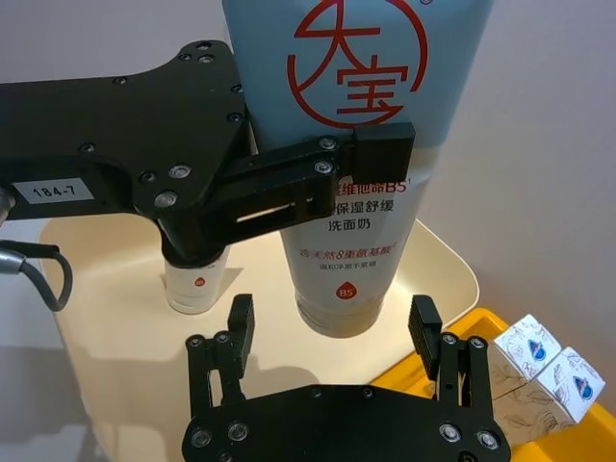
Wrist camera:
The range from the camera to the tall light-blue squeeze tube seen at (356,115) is 9.9 cm.
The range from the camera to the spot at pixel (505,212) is 34.8 cm.
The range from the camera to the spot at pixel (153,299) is 35.8 cm.
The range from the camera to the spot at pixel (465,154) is 36.6 cm.
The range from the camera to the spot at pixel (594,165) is 28.6 cm.
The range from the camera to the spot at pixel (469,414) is 11.3 cm.
